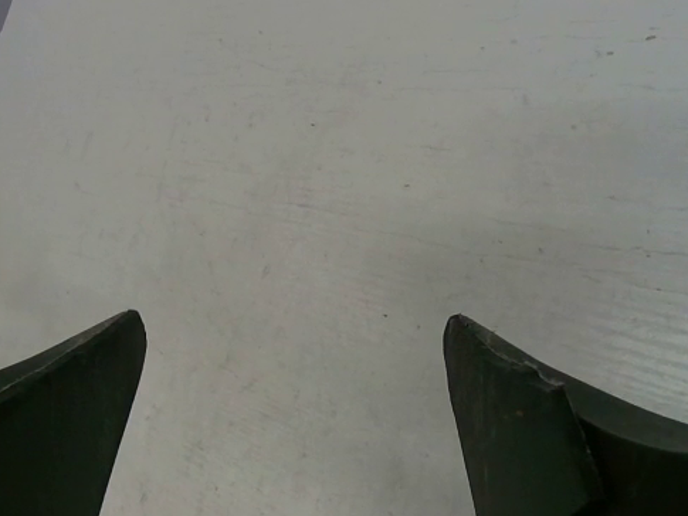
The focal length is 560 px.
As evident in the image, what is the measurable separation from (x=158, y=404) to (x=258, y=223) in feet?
0.41

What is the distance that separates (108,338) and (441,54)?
228mm

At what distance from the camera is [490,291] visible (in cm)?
24.2

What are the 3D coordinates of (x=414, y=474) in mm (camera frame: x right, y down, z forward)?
(30, 93, 238)

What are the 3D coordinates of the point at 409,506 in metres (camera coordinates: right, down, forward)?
(0.028, 0.106, 0.236)

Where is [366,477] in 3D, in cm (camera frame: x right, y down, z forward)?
(1.0, 9.9, 24.9)

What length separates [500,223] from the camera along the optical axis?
248mm

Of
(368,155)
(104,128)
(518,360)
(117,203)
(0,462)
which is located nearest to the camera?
(0,462)

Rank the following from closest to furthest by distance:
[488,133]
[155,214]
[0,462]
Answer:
[0,462]
[488,133]
[155,214]

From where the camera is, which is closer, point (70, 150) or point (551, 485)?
point (551, 485)

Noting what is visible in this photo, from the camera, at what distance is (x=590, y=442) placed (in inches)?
2.90

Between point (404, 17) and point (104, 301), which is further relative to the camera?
point (104, 301)

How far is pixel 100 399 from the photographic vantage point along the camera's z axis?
11.8 cm

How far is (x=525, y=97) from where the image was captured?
0.842 ft

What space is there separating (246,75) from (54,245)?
214mm

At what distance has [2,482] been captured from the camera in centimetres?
8.0

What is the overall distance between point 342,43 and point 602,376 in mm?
226

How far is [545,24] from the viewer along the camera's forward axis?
26.0 centimetres

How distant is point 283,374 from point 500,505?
0.625 ft

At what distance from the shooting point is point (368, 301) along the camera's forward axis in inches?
10.70

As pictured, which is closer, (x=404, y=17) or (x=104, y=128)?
(x=404, y=17)

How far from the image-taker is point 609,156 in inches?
9.09

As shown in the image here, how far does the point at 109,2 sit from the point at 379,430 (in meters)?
0.45
